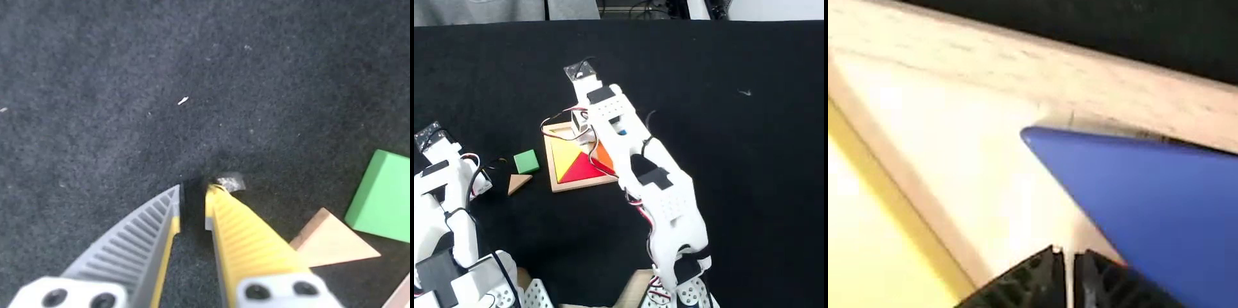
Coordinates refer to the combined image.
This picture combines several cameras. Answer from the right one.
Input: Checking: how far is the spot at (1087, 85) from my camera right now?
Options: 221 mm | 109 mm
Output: 109 mm
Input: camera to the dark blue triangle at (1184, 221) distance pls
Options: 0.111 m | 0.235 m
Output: 0.111 m
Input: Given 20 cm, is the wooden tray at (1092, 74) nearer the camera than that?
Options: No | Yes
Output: Yes
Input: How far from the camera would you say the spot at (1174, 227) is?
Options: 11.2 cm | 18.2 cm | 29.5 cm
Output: 11.2 cm
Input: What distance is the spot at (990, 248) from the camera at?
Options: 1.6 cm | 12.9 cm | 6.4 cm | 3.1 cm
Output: 12.9 cm
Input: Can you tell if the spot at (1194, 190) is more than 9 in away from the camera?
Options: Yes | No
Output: No
